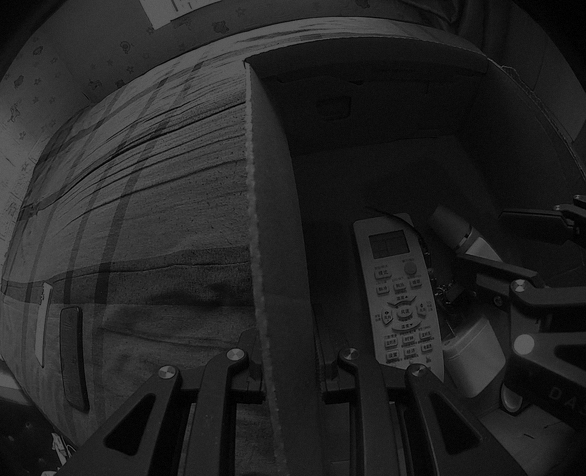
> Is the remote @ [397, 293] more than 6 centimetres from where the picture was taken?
yes
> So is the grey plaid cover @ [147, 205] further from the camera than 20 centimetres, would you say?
yes
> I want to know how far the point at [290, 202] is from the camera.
Estimated at 10.4 centimetres.
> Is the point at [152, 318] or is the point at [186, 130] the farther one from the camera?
The point at [186, 130], by depth.
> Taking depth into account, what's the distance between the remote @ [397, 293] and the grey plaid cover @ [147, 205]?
roughly 29.0 centimetres
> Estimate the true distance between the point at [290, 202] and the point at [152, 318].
It comes to 17.7 centimetres.
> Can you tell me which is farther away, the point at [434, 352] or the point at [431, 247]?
My answer is the point at [431, 247].
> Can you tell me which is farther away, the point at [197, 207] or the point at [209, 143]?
The point at [209, 143] is further away.
